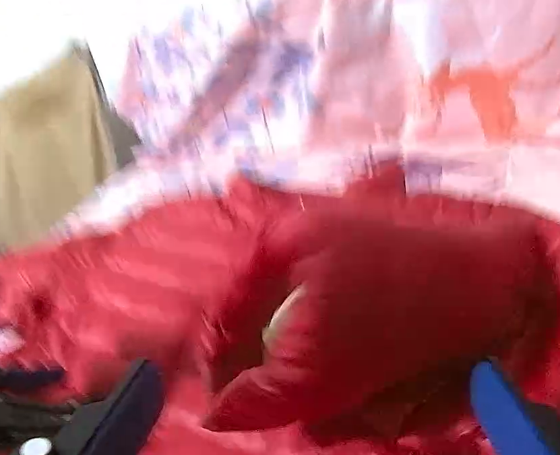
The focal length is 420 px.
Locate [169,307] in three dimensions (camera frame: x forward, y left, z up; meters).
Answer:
(0.345, 0.095, -0.067)

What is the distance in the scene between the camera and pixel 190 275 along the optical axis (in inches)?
14.95

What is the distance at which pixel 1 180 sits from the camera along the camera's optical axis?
3.067 feet

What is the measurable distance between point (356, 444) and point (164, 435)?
11.4 cm

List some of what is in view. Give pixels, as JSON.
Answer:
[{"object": "sleeve", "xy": [406, 301]}]

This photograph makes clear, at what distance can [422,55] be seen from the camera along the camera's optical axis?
49.6cm

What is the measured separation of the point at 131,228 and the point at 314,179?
0.242 m

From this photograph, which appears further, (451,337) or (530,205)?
(530,205)

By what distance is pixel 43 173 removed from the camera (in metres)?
0.890

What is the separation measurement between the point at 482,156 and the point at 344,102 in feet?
0.670

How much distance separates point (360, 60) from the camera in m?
0.526

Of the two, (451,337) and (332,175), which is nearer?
(451,337)

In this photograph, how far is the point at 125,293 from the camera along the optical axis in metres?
0.383

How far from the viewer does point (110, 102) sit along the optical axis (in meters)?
0.770

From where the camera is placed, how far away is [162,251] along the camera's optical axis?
0.426 meters

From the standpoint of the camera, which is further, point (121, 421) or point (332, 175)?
point (332, 175)

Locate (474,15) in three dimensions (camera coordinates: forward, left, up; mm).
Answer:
(434, -237, 272)

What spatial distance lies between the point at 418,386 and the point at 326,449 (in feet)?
0.186
